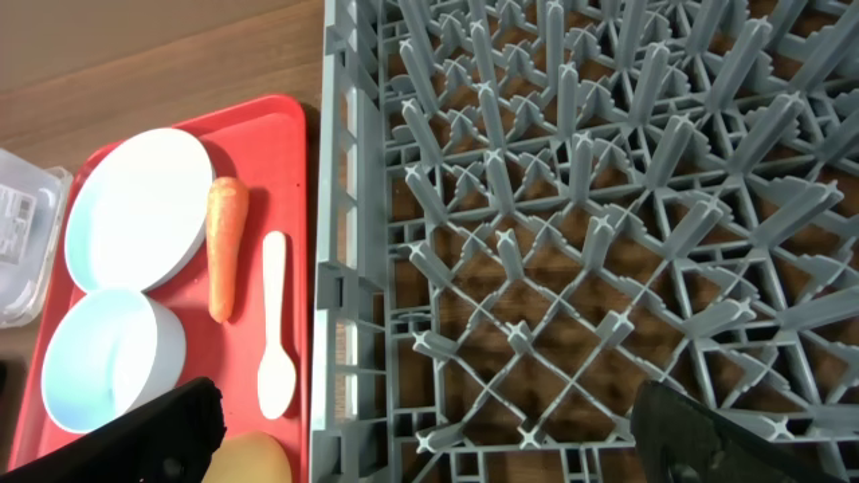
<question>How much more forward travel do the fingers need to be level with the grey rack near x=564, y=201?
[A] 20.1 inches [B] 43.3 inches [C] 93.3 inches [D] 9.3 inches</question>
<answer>D</answer>
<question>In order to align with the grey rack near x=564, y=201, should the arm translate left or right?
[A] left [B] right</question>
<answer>B</answer>
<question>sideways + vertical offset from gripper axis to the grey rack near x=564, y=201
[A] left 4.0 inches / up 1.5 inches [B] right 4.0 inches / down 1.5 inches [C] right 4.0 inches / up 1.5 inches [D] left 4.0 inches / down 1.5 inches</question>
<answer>B</answer>
